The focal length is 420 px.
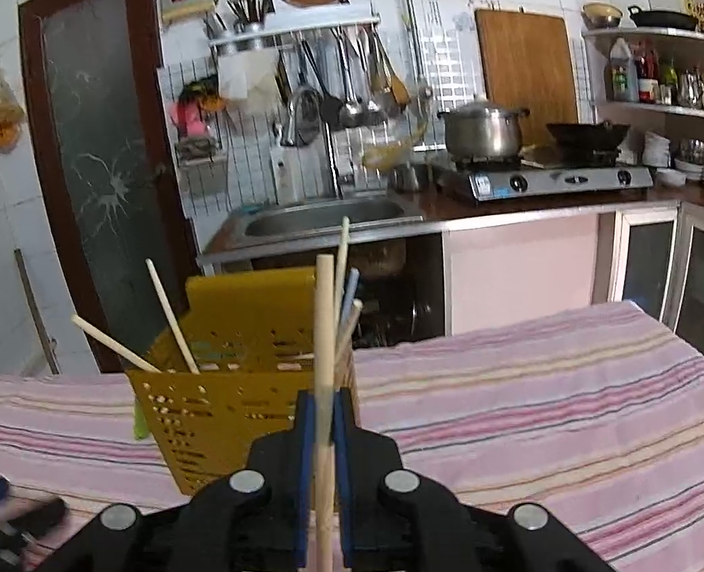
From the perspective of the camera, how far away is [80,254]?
4.980ft

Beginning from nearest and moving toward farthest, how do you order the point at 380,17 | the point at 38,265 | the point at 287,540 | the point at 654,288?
the point at 287,540, the point at 654,288, the point at 380,17, the point at 38,265

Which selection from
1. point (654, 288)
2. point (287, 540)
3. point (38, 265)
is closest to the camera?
point (287, 540)

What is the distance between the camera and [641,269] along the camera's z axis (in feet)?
3.82

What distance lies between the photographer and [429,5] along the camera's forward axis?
1308 mm

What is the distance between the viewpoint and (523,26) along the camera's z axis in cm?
135.3

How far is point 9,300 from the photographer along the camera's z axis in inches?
53.55

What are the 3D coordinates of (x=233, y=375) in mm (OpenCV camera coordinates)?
(-73, 56, 248)

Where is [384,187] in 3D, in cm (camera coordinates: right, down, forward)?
(11.9, -35.6, 149.0)

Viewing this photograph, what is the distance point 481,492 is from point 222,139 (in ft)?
4.74

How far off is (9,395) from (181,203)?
1182 millimetres

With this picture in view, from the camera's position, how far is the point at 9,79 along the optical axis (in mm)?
1163

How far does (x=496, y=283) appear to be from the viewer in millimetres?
1153

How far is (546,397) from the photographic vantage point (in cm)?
36.1

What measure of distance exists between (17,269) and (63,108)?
0.75m

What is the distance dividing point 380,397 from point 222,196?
1.29 m

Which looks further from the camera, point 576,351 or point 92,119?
point 92,119

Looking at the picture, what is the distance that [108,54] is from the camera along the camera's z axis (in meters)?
1.24

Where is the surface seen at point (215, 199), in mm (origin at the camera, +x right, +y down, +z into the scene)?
(-512, -328, 1498)

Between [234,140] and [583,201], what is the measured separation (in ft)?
3.92

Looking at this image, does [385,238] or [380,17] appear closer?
[385,238]

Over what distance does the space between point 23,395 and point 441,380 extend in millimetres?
544

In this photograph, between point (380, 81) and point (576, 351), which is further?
point (380, 81)
